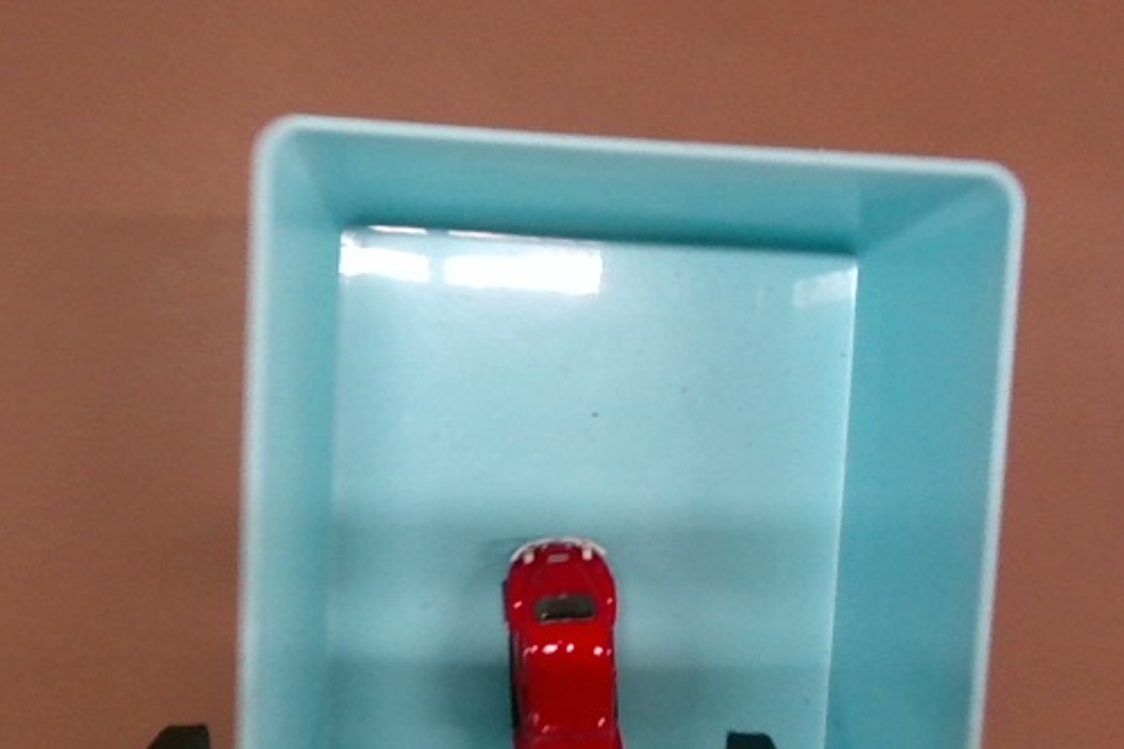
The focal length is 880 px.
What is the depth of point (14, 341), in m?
0.359
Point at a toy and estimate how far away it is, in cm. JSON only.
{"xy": [565, 671], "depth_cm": 32.8}
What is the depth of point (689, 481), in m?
0.379
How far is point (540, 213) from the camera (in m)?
0.343
